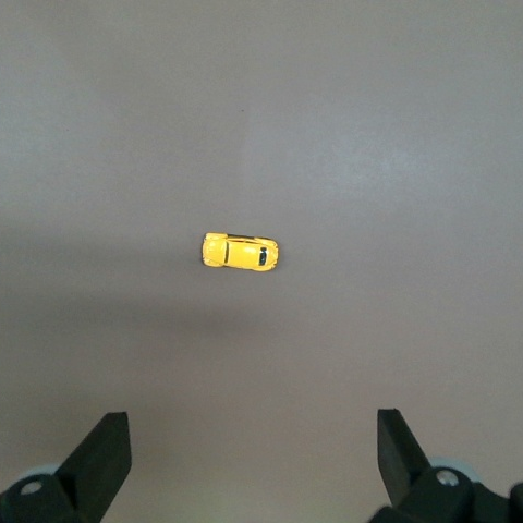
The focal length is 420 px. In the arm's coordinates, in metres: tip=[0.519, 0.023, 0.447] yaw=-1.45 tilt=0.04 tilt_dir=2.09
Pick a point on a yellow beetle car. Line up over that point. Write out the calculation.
Yellow beetle car: pixel (254, 253)
Going straight down, the gripper lands at: (283, 263)
Error right in the image ≈ -0.038 m
Error up in the image ≈ 0.020 m
Image right, in the arm's axes = (cos(yaw), sin(yaw)) = (cos(-1.45), sin(-1.45)) = (0.121, -0.993)
Image up, in the arm's axes = (-sin(yaw), cos(yaw)) = (0.993, 0.121)
Move = error right × image right + error up × image up = -0.038 × (0.121, -0.993) + 0.020 × (0.993, 0.121) = (0.015, 0.040) m
New position = tip + move = (0.519, 0.023) + (0.015, 0.040) = (0.534, 0.063) m
Length of the move = √(0.015² + 0.040²) = 0.043 m
Lined up before moving (within 0.02 m)? 0.043 ≥ 0.02, so no
